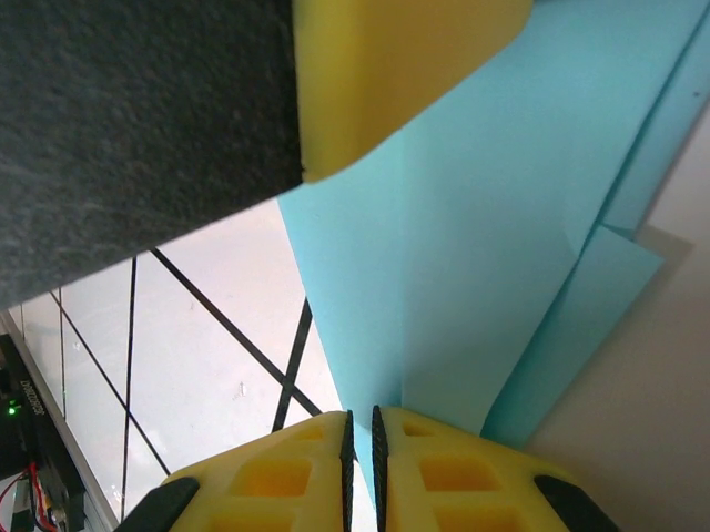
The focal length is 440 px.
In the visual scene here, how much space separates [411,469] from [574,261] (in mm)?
40

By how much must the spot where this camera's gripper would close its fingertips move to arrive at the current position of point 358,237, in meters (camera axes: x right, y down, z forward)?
(-0.001, -0.042, 0.003)

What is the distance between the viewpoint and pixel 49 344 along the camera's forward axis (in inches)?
12.14

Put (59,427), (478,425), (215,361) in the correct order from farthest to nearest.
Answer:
(59,427), (215,361), (478,425)

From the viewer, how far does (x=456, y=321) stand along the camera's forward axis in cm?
8.3

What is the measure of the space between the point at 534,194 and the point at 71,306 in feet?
0.89

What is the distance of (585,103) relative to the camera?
0.204 ft

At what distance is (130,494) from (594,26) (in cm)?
28.4

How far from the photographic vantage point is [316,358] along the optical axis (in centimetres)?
11.2

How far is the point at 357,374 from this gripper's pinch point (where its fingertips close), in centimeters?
1.4

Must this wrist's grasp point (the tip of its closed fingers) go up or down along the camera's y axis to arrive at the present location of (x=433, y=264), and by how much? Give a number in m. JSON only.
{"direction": "up", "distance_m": 0.036}

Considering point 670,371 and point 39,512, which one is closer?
point 670,371

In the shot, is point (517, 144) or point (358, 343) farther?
point (358, 343)

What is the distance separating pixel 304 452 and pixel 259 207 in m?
0.07

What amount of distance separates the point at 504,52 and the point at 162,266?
139 millimetres

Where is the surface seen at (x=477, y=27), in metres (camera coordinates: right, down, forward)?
(0.013, -0.026, 0.046)

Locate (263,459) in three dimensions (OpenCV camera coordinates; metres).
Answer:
(-0.015, 0.030, 0.070)

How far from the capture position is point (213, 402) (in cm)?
15.4

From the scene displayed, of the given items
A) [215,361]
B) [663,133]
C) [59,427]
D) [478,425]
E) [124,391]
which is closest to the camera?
[663,133]

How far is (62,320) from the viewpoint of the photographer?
0.903 ft

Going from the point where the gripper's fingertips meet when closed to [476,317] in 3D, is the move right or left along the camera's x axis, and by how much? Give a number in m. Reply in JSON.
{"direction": "right", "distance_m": 0.020}

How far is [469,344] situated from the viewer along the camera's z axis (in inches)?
3.21

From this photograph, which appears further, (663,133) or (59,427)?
(59,427)

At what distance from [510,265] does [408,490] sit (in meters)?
0.04

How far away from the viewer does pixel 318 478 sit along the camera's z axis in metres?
0.06

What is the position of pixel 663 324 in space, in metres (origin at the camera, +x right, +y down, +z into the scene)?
(0.043, 0.007, 0.061)

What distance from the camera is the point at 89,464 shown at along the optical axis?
28.9cm
